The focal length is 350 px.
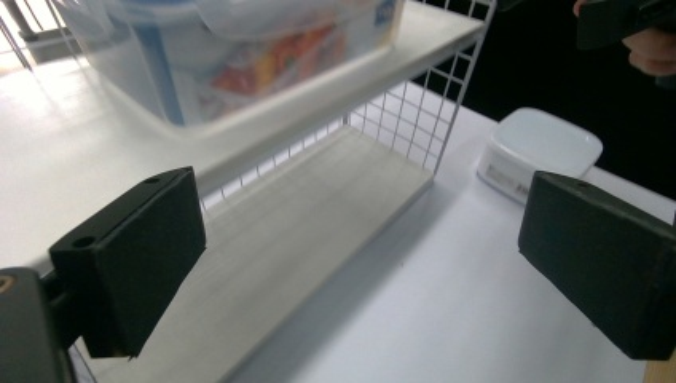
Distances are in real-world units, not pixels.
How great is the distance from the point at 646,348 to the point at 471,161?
450 millimetres

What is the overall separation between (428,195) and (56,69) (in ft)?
1.225

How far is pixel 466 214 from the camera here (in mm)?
420

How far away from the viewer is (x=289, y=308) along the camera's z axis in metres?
0.307

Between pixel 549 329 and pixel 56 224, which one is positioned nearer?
pixel 56 224

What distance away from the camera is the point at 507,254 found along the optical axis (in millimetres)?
383

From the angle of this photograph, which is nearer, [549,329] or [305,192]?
[549,329]

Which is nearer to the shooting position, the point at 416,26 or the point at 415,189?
the point at 416,26

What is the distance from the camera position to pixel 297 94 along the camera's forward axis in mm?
199

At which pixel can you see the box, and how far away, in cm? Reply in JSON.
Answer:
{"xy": [239, 48], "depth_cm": 15.5}

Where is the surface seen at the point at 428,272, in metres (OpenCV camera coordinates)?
(0.093, 0.083, 0.359)

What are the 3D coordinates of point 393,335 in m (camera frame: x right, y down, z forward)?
(0.049, 0.129, 0.310)

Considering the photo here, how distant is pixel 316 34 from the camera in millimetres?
187

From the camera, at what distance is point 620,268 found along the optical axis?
69mm

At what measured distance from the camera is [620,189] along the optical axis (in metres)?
0.470

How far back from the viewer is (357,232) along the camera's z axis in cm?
37.1

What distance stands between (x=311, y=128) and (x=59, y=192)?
0.389 ft

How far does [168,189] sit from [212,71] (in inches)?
3.56
